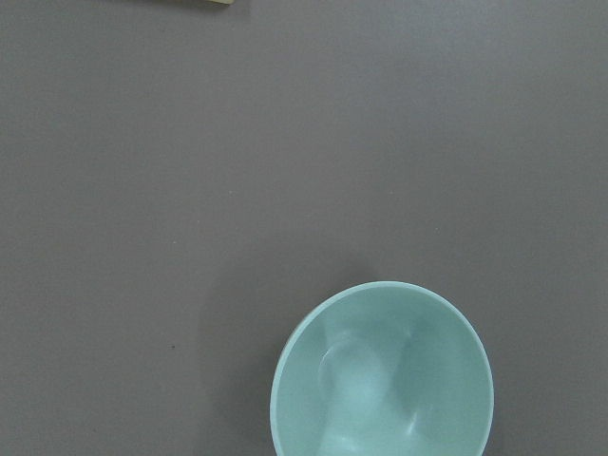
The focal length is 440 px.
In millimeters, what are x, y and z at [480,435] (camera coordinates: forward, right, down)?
(256, 102, 119)

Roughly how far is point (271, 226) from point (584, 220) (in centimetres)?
25.6

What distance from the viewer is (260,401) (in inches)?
11.22

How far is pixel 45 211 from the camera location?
0.868 feet

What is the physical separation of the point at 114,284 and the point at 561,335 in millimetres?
327

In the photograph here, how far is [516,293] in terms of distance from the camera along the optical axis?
33.6 centimetres

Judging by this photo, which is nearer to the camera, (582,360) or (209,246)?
(209,246)

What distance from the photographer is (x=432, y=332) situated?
27.8 cm

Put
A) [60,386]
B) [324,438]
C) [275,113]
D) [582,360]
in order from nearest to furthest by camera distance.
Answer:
1. [60,386]
2. [324,438]
3. [275,113]
4. [582,360]

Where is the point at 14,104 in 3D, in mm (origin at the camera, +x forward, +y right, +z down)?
(266, -175, -77)

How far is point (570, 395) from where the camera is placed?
339mm

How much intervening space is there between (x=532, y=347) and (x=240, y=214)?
0.241 meters

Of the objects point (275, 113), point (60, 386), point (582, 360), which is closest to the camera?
point (60, 386)

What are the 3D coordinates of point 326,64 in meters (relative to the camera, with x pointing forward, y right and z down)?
(0.316, 0.016, -0.119)

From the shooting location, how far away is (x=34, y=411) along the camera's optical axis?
254 millimetres

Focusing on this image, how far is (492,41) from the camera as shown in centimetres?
35.1

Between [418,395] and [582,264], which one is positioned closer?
[418,395]

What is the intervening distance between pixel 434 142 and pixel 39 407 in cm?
31.2

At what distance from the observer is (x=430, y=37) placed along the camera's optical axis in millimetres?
338

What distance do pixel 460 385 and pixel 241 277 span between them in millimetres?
152

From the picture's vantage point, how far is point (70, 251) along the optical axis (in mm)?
266

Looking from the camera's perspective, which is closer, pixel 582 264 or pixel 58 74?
pixel 58 74

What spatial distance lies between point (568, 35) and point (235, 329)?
0.361 metres
